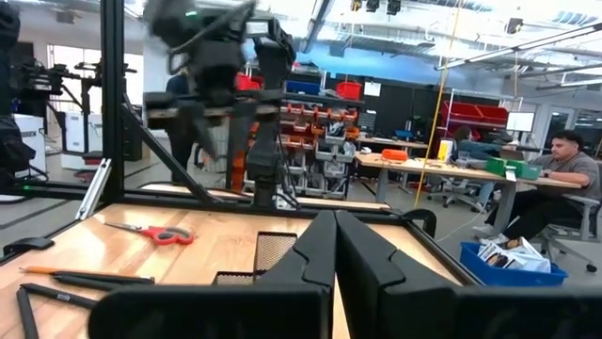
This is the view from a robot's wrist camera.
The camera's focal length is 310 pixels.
In this picture, how far from the camera is the spot at pixel column 60, row 317?
1. 2ft
2. 10ft
3. 5ft
4. 1ft
Answer: 4
What's the depth to the person at column 578, row 169?
1. 8ft
2. 3ft
3. 13ft
4. 5ft
Answer: 1
I want the one farther from the camera, the spot at pixel column 451, row 270 or the spot at pixel column 557, row 41.
1. the spot at pixel column 557, row 41
2. the spot at pixel column 451, row 270
Answer: 1
Please tell me the depth of the spot at pixel column 324, row 191 as seen from the camera.
1. 11ft
2. 5ft
3. 3ft
4. 8ft
Answer: 4
Find the depth of the spot at pixel column 508, row 76.
1. 35ft
2. 16ft
3. 11ft
4. 23ft
Answer: 2
Find out if the spot at pixel column 566, row 102 is farther than 40ft from the camera
1. No
2. Yes
Answer: 1
